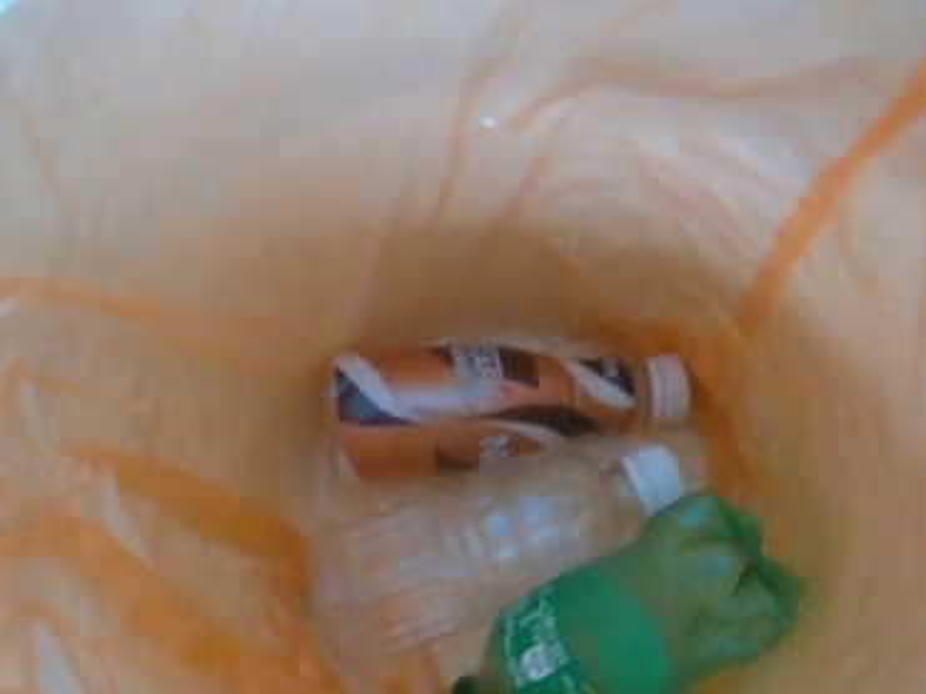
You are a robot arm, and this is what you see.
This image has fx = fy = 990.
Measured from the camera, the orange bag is 33.2 cm away.
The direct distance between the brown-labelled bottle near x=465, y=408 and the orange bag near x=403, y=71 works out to 16.2 cm.
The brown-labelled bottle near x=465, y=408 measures 4.8 cm across.
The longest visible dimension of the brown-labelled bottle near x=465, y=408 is 16.0 cm.
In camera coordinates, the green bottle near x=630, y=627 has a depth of 35.2 cm.
